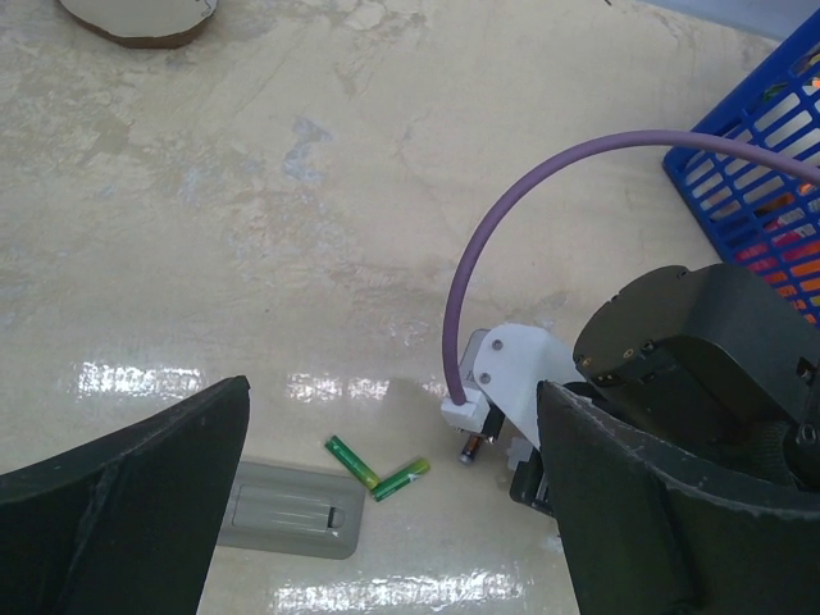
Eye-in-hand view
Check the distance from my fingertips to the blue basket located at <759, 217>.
About 44.2 cm.
